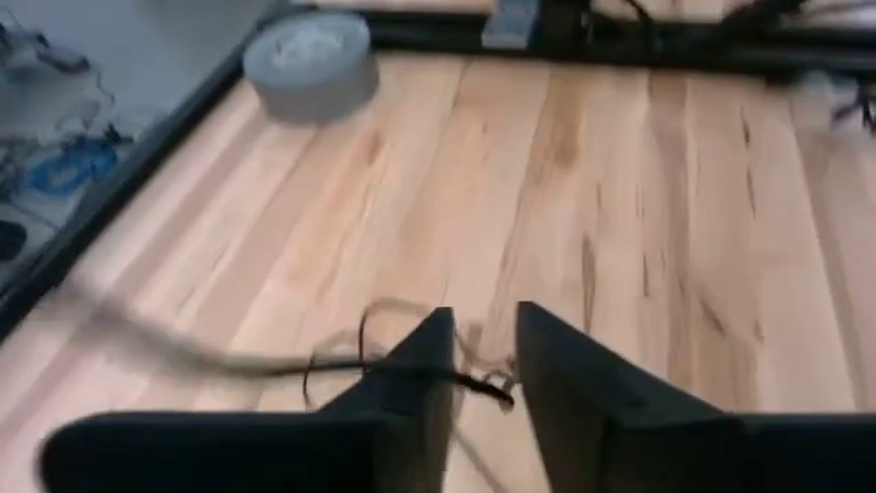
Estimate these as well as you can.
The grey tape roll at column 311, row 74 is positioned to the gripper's left.
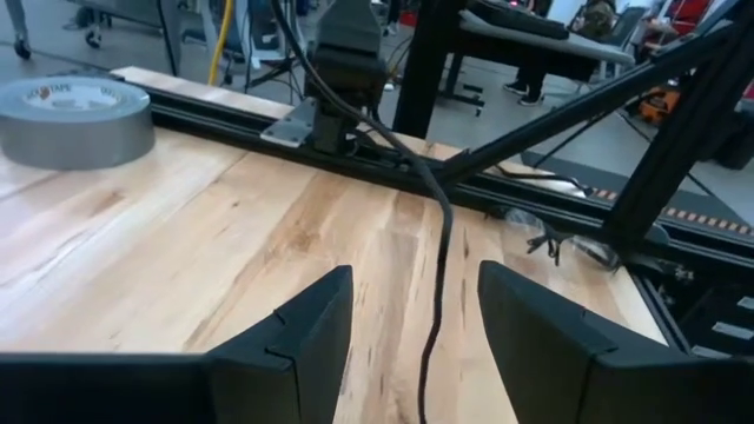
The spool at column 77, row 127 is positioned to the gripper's left.
